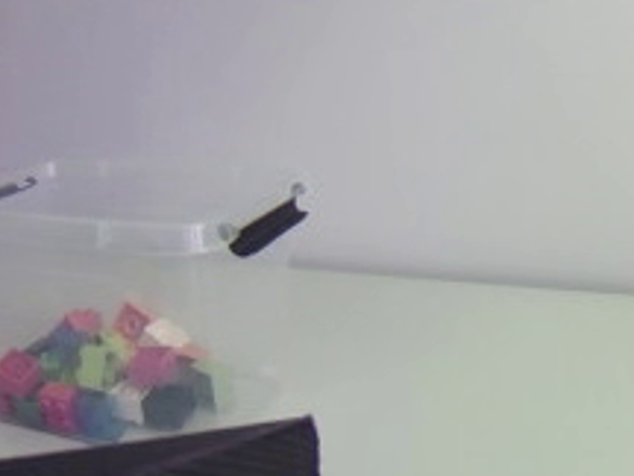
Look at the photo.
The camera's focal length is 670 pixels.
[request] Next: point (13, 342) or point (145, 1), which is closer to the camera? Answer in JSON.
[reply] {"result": "point (13, 342)"}
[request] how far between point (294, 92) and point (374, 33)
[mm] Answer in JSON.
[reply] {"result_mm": 120}
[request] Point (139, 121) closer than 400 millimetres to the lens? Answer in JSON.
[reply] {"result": false}
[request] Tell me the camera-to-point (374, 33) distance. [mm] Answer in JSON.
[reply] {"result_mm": 754}
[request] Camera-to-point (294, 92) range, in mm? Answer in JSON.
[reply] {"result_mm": 805}
